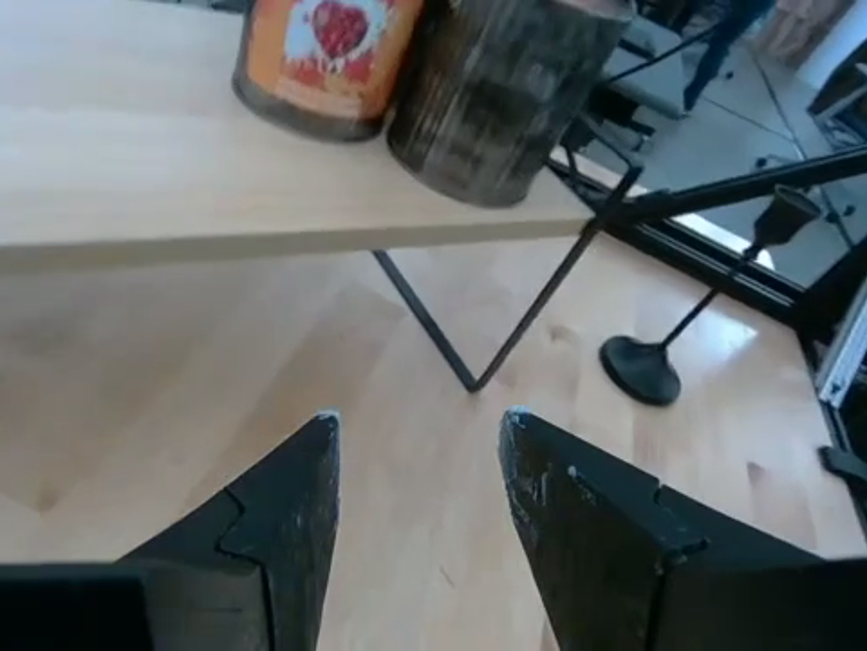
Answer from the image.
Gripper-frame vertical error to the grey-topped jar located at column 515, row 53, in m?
0.079m up
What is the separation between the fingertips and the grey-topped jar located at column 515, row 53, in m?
0.174m
